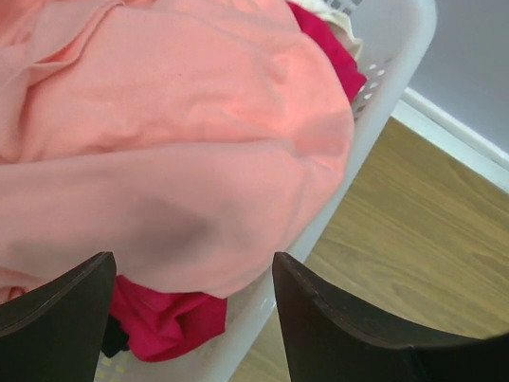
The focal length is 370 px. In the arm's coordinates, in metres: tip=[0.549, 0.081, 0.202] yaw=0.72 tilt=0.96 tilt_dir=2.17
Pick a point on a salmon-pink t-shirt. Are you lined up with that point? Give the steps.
Salmon-pink t-shirt: pixel (158, 153)
Going straight down, the gripper lands at: (181, 256)
Error right in the picture ≈ -0.012 m
Error up in the picture ≈ 0.050 m
Picture right, in the arm's axes = (cos(yaw), sin(yaw)) = (cos(0.72), sin(0.72)) = (0.752, 0.659)
Picture up, in the arm's axes = (-sin(yaw), cos(yaw)) = (-0.659, 0.752)
Move = error right * picture right + error up * picture up = -0.012 * (0.752, 0.659) + 0.050 * (-0.659, 0.752) = (-0.042, 0.030) m
New position = tip + move = (0.549, 0.081) + (-0.042, 0.030) = (0.507, 0.111) m
Distance to move = sqrt((-0.042)^2 + 0.030^2) = 0.052 m
Lined up (within 0.02 m)? 0.052 >= 0.02, so no
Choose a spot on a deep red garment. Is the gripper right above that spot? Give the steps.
Deep red garment: pixel (168, 323)
Going straight down, the gripper lands at: (181, 256)
Error right in the picture ≈ -0.003 m
Error up in the picture ≈ -0.045 m
Picture right, in the arm's axes = (cos(yaw), sin(yaw)) = (cos(0.72), sin(0.72)) = (0.752, 0.659)
Picture up, in the arm's axes = (-sin(yaw), cos(yaw)) = (-0.659, 0.752)
Move = error right * picture right + error up * picture up = -0.003 * (0.752, 0.659) + (-0.045) * (-0.659, 0.752) = (0.027, -0.036) m
New position = tip + move = (0.549, 0.081) + (0.027, -0.036) = (0.576, 0.045) m
Distance to move = sqrt(0.027^2 + (-0.036)^2) = 0.045 m
Lined up (within 0.02 m)? 0.045 >= 0.02, so no
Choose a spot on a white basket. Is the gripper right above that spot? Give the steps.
White basket: pixel (376, 96)
Going straight down, the gripper lands at: (181, 256)
Error right in the picture ≈ 0.133 m
Error up in the picture ≈ 0.103 m
Picture right, in the arm's axes = (cos(yaw), sin(yaw)) = (cos(0.72), sin(0.72)) = (0.752, 0.659)
Picture up, in the arm's axes = (-sin(yaw), cos(yaw)) = (-0.659, 0.752)
Move = error right * picture right + error up * picture up = 0.133 * (0.752, 0.659) + 0.103 * (-0.659, 0.752) = (0.032, 0.165) m
New position = tip + move = (0.549, 0.081) + (0.032, 0.165) = (0.581, 0.246) m
Distance to move = sqrt(0.032^2 + 0.165^2) = 0.168 m
Lined up (within 0.02 m)? 0.168 >= 0.02, so no
